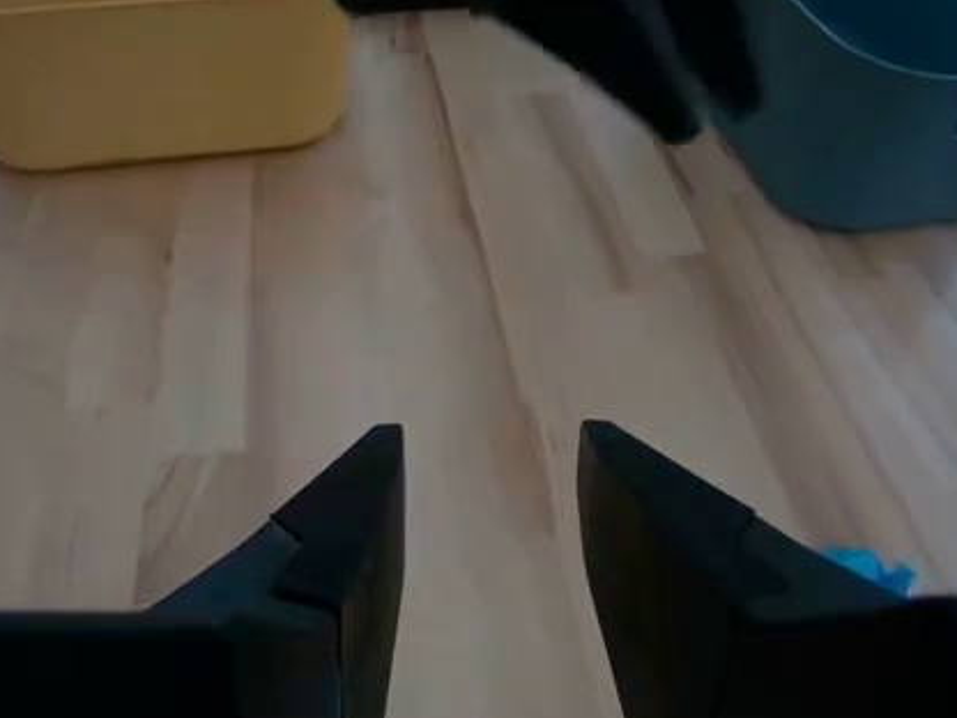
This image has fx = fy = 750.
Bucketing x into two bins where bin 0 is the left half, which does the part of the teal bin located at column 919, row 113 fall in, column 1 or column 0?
column 1

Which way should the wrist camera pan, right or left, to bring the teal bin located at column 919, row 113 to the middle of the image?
right

